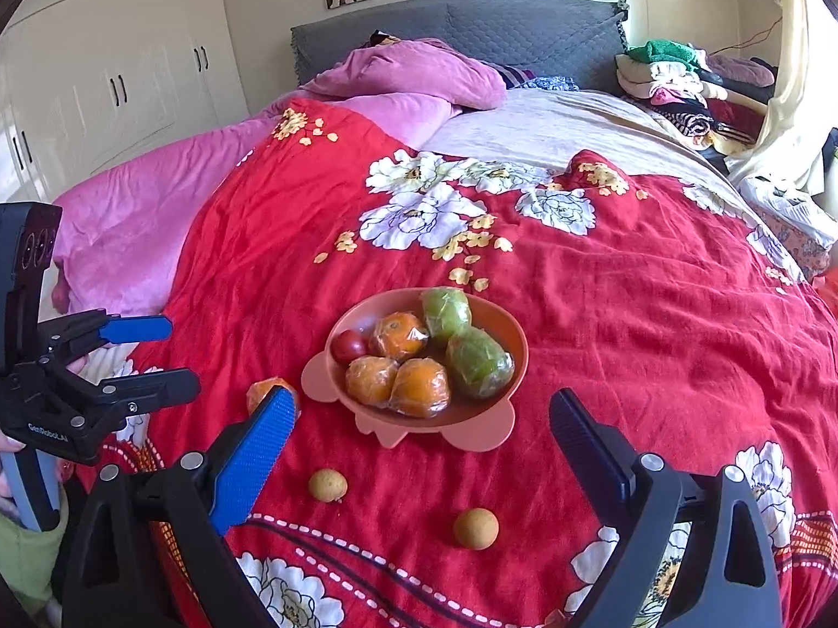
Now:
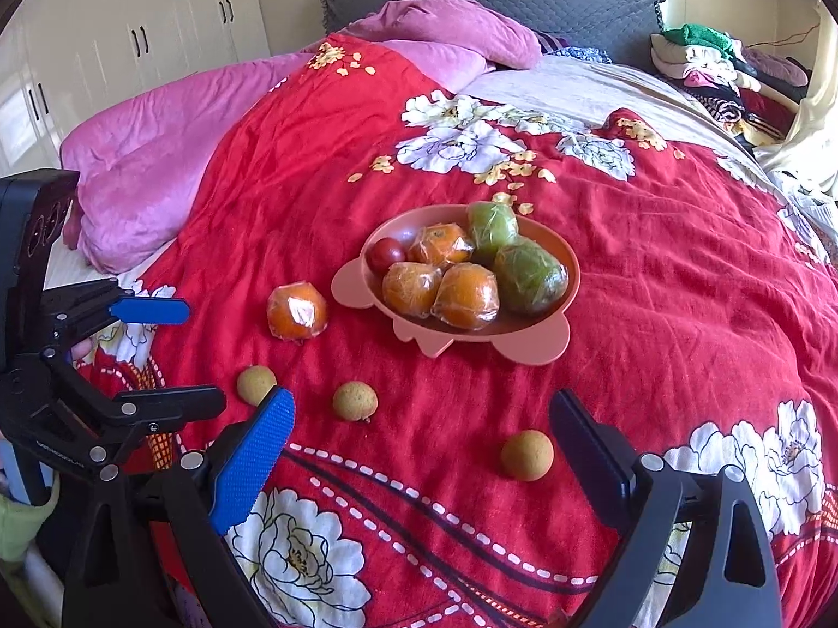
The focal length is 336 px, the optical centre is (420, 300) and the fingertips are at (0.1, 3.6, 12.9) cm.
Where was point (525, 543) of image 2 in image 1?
[477, 599]
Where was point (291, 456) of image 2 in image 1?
[279, 531]
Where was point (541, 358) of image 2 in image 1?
[486, 445]
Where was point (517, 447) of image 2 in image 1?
[467, 522]
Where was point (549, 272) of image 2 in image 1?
[493, 364]
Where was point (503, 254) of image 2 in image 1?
[452, 348]
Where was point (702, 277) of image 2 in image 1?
[658, 337]
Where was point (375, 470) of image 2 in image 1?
[348, 542]
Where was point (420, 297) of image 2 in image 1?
[378, 392]
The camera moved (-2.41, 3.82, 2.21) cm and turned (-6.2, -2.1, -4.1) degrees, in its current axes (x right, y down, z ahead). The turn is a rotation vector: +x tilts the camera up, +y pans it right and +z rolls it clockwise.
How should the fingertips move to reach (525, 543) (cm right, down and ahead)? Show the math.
In image 1: (477, 599)
Lens distortion: too large to triangulate
Depth by eye ≈ 12.0 cm
Right of the camera ≈ 4.9 cm
Down from the camera ≈ 11.3 cm
From the fingertips = (right, down, depth) − fingertips = (4.9, 11.3, 12.0) − (0.1, 3.6, 12.9) = (4.8, 7.7, -0.9) cm
Between the fingers? no
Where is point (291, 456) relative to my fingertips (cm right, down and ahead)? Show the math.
In image 1: (279, 531)
Lens distortion: too large to triangulate
Depth by eye ≈ 16.2 cm
Right of the camera ≈ -7.2 cm
Down from the camera ≈ 8.6 cm
From the fingertips = (right, down, depth) − fingertips = (-7.2, 8.6, 16.2) − (0.1, 3.6, 12.9) = (-7.3, 5.0, 3.3) cm
Between the fingers? no
